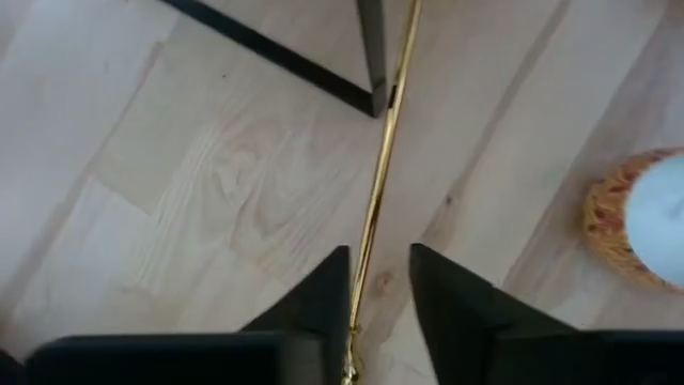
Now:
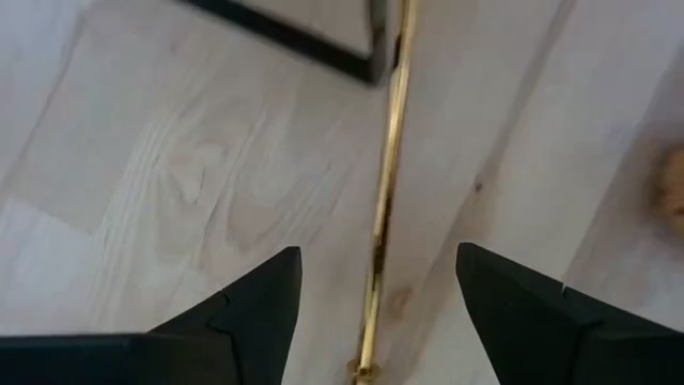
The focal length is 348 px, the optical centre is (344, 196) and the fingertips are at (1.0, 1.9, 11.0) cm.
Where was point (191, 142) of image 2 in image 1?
[231, 149]
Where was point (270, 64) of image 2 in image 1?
[297, 95]
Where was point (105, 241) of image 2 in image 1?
[159, 219]
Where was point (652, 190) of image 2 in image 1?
[577, 212]
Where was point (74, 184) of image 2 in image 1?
[139, 173]
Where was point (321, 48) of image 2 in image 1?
[336, 87]
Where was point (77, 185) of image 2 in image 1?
[142, 174]
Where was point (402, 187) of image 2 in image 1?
[387, 195]
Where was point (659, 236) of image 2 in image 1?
[580, 248]
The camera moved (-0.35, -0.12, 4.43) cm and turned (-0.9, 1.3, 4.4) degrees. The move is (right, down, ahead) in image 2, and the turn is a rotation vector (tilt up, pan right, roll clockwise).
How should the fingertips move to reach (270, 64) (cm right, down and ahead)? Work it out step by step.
In image 1: (297, 95)
Lens distortion: small
Corrected for the turn = (297, 95) rotated by (0.9, -1.3, -4.4) degrees = (281, 93)
Parallax in y = 93 - 64 = 29 px
Pixels from centre = 93 - 196 = -103 px
Depth = (focal length × move down - pixels from centre × move ahead) / parallax = (348 × (-0.12) - (-103) × 4.43) / 29 = (-41.76 - (-456.29)) / 29 = 414.53 / 29 = 14.3 cm
Right of the camera = (x - centre x) × depth / focal length = (270 - 344) × 14.3 / 348 = -3.0 cm
Down from the camera = (y - centre y) × depth / focal length = (64 - 196) × 14.3 / 348 = -5.4 cm
From the fingertips = (right, down, depth) - fingertips = (-3.0, -5.4, 14.3) - (1.0, 1.9, 11.0) = (-4.0, -7.3, 3.3) cm
Between the fingers? no
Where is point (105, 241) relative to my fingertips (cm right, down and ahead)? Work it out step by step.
In image 1: (159, 219)
Lens distortion: small
Corrected for the turn = (159, 219) rotated by (0.9, -1.3, -4.4) degrees = (151, 228)
Parallax in x = 151 - 105 = 46 px
Pixels from centre = 151 - 344 = -193 px
Depth = (focal length × move right - pixels from centre × move ahead) / parallax = (348 × (-0.35) - (-193) × 4.43) / 46 = (-121.8 - (-854.99)) / 46 = 733.19 / 46 = 15.9 cm
Right of the camera ≈ -11.1 cm
Down from the camera ≈ 2.1 cm
From the fingertips = (right, down, depth) - fingertips = (-11.1, 2.1, 15.9) - (1.0, 1.9, 11.0) = (-12.1, 0.2, 4.9) cm
Between the fingers? no
